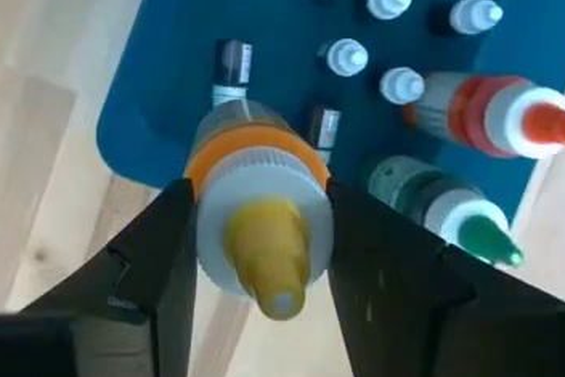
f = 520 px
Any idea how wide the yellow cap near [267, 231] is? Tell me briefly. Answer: Roughly 0.015 m.
